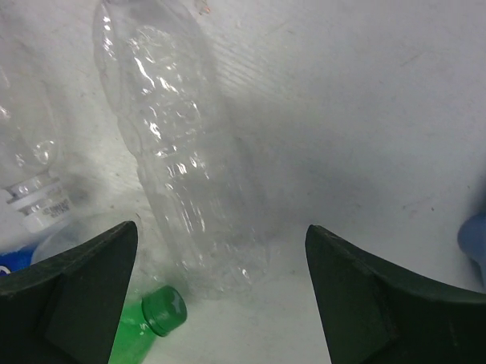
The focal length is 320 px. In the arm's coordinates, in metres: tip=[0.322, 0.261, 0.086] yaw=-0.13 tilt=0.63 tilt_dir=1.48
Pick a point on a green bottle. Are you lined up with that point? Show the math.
Green bottle: at (147, 318)
Where the gripper would land if lowered straight down: (226, 189)
Gap right in the picture ≈ -0.053 m
Gap up in the picture ≈ -0.082 m
Picture right, in the arm's axes = (cos(yaw), sin(yaw)) = (cos(-0.13), sin(-0.13)) = (0.992, -0.130)
Picture up, in the arm's axes = (-sin(yaw), cos(yaw)) = (0.130, 0.992)
Move = gap right × picture right + gap up × picture up = -0.053 × (0.992, -0.130) + (-0.082) × (0.130, 0.992) = (-0.063, -0.074) m
Target = tip + move = (0.322, 0.261) + (-0.063, -0.074) = (0.259, 0.187) m
Length of the move = √((-0.063)² + (-0.074)²) = 0.097 m
Lined up (within 0.02 m)? 0.097 ≥ 0.02, so no
